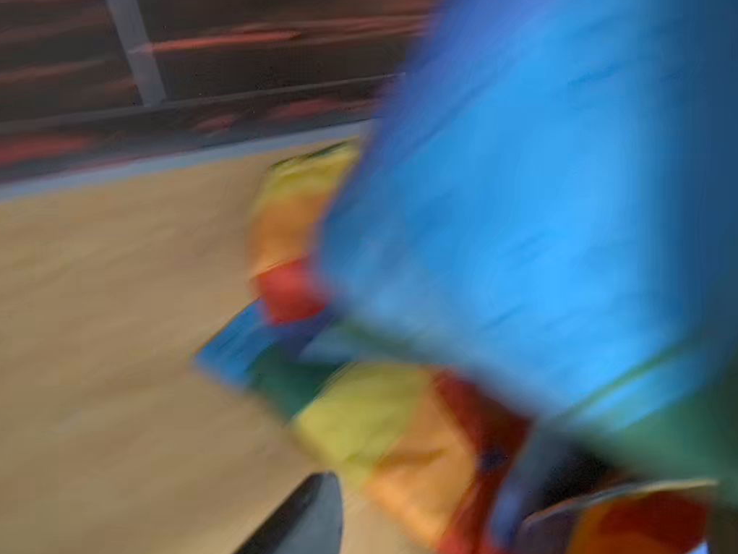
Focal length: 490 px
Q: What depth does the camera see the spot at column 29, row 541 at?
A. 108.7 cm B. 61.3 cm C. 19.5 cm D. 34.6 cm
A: D.
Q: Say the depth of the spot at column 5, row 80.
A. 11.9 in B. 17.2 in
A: B.
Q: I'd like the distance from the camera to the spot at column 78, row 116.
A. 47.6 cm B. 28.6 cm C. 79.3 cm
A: A.
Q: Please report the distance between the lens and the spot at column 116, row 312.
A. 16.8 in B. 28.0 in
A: A.
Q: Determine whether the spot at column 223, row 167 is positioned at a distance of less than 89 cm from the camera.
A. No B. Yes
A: B.
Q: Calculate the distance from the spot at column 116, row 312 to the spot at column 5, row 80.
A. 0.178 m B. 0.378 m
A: A.
